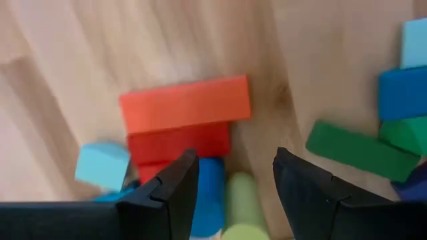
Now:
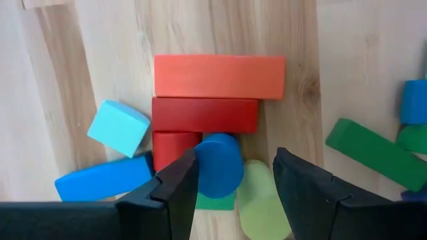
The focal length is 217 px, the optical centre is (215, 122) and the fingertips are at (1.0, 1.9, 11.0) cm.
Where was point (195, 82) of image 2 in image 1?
[163, 115]
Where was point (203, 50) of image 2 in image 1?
[166, 78]
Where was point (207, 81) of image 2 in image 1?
[175, 113]
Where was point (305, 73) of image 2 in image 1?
[273, 82]
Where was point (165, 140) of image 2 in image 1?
[148, 171]
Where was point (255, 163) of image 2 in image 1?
[238, 179]
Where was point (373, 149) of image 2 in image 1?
[354, 149]
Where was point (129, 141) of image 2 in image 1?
[115, 175]
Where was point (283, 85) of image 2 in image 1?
[249, 103]
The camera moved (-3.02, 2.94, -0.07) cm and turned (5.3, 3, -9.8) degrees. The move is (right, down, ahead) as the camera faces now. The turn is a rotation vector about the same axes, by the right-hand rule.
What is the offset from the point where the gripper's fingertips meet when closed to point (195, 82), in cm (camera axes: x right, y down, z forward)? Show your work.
Match in image 1: (163, 115)
Lens distortion: small
With the camera's turn undone = (163, 115) rotated by (-5.3, -3, 9.8) degrees = (151, 125)
Parallax in x = 151 − 195 = -44 px
Pixels from centre = 151 − 215 = -64 px
Depth = (focal length × move right − pixels from centre × move ahead) / parallax = (217 × (-3.02) − (-64) × (-0.07)) / (-44) = (-655.34 − 4.48) / (-44) = -659.82 / (-44) = 15.0 cm
Right of the camera = (x − centre x) × depth / focal length = (195 − 215) × 15.0 / 217 = -1.4 cm
Down from the camera = (y − centre y) × depth / focal length = (82 − 122) × 15.0 / 217 = -2.8 cm
Offset = (right, down, depth) − fingertips = (-1.4, -2.8, 15.0) − (1.0, 1.9, 11.0) = (-2.4, -4.7, 4.0) cm
Between the fingers? no
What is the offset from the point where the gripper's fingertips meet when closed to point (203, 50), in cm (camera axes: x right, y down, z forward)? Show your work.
Match in image 1: (166, 78)
Lens distortion: small
With the camera's turn undone = (166, 78) rotated by (-5.3, -3, 9.8) degrees = (161, 89)
Parallax in x = 161 − 203 = -42 px
Pixels from centre = 161 − 215 = -54 px
Depth = (focal length × move right − pixels from centre × move ahead) / parallax = (217 × (-3.02) − (-54) × (-0.07)) / (-42) = (-655.34 − 3.78) / (-42) = -659.12 / (-42) = 15.7 cm
Right of the camera = (x − centre x) × depth / focal length = (203 − 215) × 15.7 / 217 = -0.9 cm
Down from the camera = (y − centre y) × depth / focal length = (50 − 122) × 15.7 / 217 = -5.2 cm
Offset = (right, down, depth) − fingertips = (-0.9, -5.2, 15.7) − (1.0, 1.9, 11.0) = (-1.9, -7.1, 4.7) cm
Between the fingers? no
